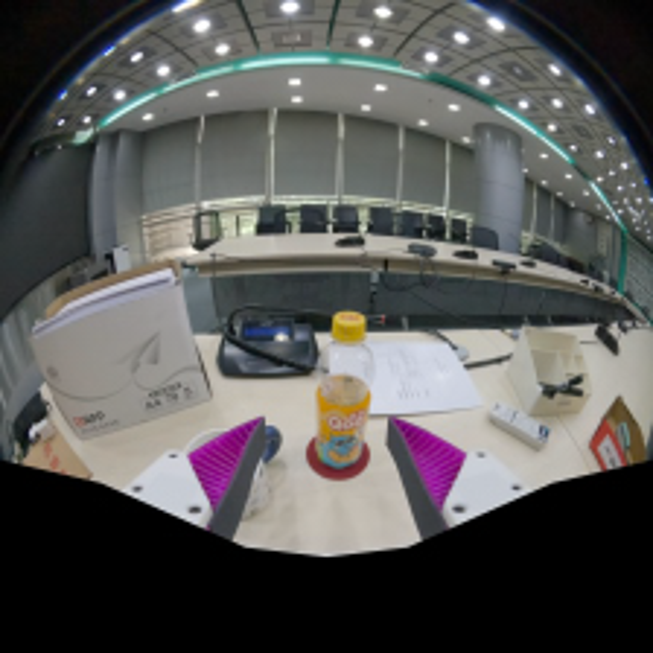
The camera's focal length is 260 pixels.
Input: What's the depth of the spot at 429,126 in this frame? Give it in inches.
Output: about 148.9 inches
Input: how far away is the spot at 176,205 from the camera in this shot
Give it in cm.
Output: about 384.0 centimetres
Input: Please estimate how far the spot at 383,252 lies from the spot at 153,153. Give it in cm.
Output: about 496.1 centimetres
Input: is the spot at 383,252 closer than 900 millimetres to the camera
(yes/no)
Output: no
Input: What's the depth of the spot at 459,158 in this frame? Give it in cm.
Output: about 468.9 centimetres
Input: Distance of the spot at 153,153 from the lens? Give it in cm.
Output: about 309.5 centimetres
